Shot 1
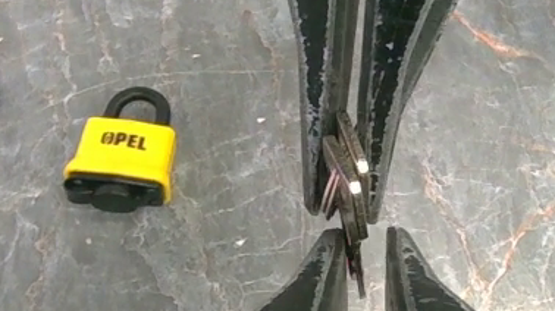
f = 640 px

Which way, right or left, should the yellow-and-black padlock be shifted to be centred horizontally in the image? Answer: right
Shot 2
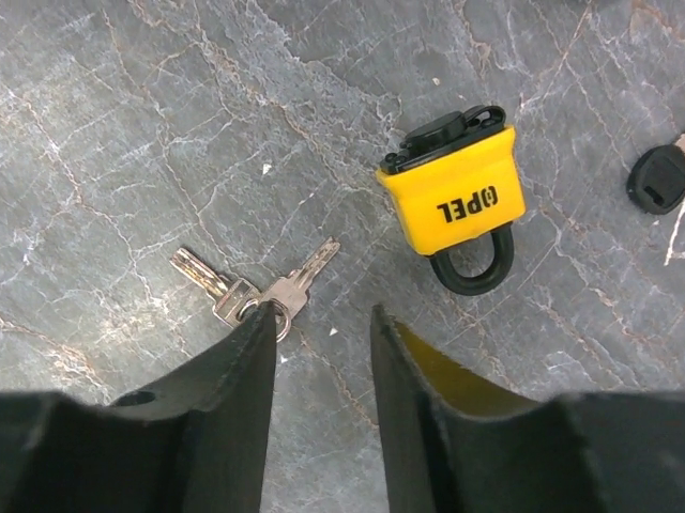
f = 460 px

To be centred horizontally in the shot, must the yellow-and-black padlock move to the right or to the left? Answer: left
